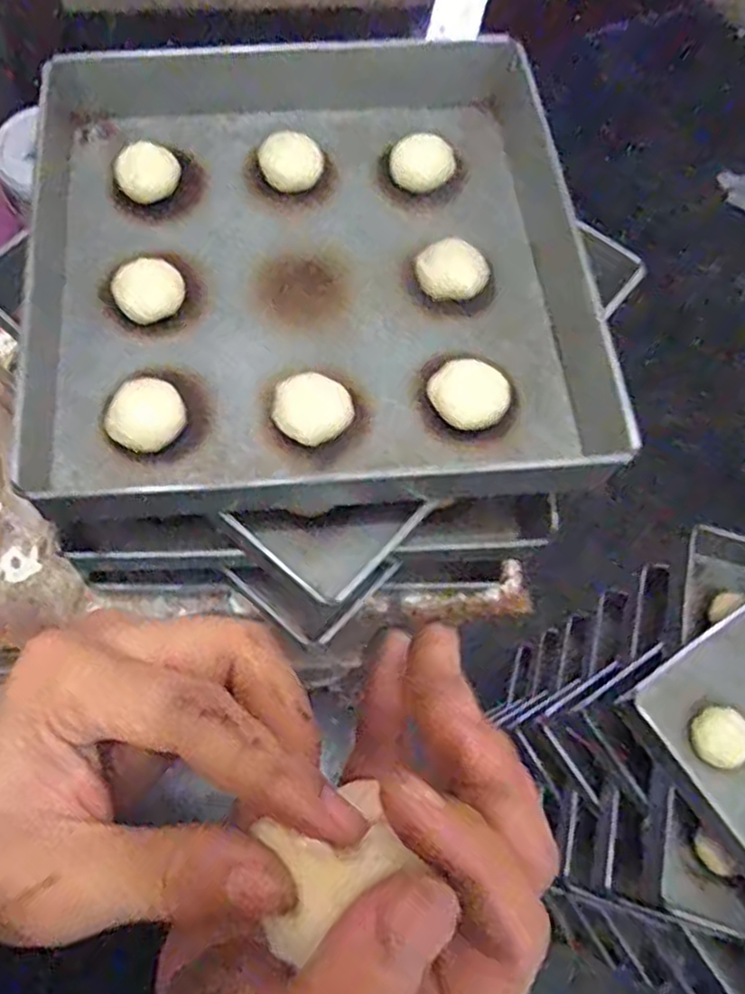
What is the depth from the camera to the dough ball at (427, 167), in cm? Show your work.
Edge pixels: (387, 164), (457, 164)
Actual size parallel to the image plane ≈ 6.1 cm
Size in pixels = 457 - 387 = 70 px
Focal length ≈ 720 px
Distance = focal length · actual size / size in pixels = 720 · 6.1 / 70 = 62.7 cm
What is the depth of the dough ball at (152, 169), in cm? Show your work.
Edge pixels: (114, 173), (181, 173)
Actual size parallel to the image plane ≈ 5.8 cm
Size in pixels = 181 - 114 = 67 px
Distance = focal length · actual size / size in pixels = 720 · 5.8 / 67 = 62.3 cm
